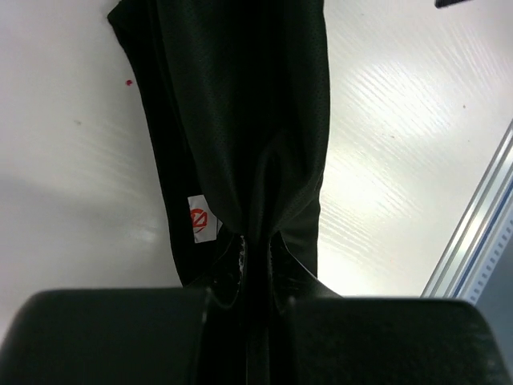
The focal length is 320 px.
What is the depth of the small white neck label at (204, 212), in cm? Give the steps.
Real span ≈ 2.7 cm
Opposite edges: (201, 195), (209, 240)
Span in the image = √((209 − 201)² + (240 − 195)²) = 46 px
Distance from the camera = focal length × real span ÷ span in the image = 320 × 2.7 ÷ 46 = 18.8 cm
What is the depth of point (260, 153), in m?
0.125
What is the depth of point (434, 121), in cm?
27.2
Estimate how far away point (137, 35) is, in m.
0.141
